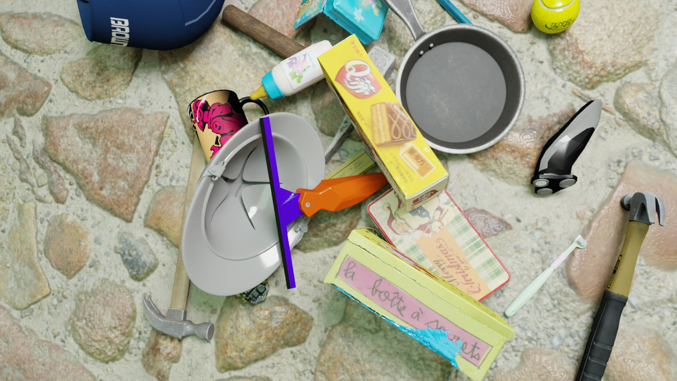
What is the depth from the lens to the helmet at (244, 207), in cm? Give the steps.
Edge pixels: (294, 114), (204, 292)
True size across the view ≈ 28.9 cm
Size in pixels = √((294 − 204)² + (292 − 114)²) = 199 px
Focal length ≈ 490 px
Depth = focal length × true size / size in pixels = 490 × 28.9 / 199 = 71.2 cm
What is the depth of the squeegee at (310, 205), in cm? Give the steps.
Edge pixels: (265, 116), (291, 288)
True size across the view ≈ 25.0 cm
Size in pixels = √((291 − 265)² + (288 − 116)²) = 174 px
Depth = focal length × true size / size in pixels = 490 × 25.0 / 174 = 70.4 cm
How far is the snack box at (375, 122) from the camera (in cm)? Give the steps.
Edge pixels: (331, 47), (431, 197)
True size across the view ≈ 24.7 cm
Size in pixels = √((431 − 331)² + (197 − 47)²) = 180 px
Depth = focal length × true size / size in pixels = 490 × 24.7 / 180 = 67.2 cm
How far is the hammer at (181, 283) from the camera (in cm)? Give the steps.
Edge pixels: (195, 138), (204, 339)
True size across the view ≈ 32.5 cm
Size in pixels = √((204 − 195)² + (339 − 138)²) = 201 px
Depth = focal length × true size / size in pixels = 490 × 32.5 / 201 = 79.2 cm
